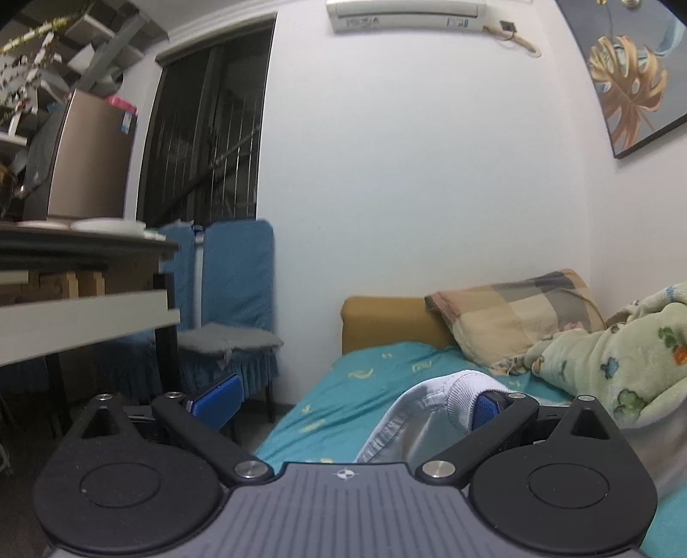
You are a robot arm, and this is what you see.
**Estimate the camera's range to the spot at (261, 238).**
about 135.9 cm

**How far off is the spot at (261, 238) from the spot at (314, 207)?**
about 27.0 cm

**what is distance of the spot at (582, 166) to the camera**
about 109.1 cm

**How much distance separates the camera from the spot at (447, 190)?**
about 123.5 cm

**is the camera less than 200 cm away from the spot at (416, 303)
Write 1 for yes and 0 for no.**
1

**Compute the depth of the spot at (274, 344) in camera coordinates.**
about 119.8 cm

